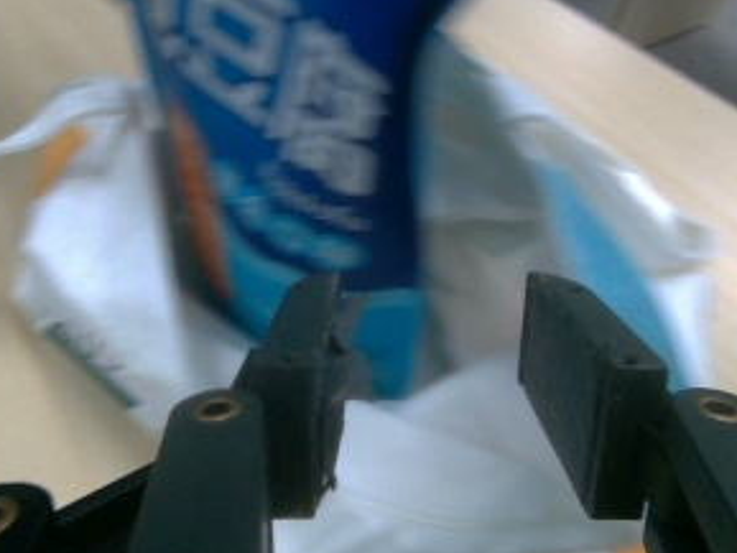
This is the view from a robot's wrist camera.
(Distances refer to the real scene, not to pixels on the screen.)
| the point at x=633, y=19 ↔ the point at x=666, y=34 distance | 0.254 metres. |
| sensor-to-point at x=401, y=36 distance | 0.118 metres. |
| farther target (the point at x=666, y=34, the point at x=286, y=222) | The point at x=666, y=34. |
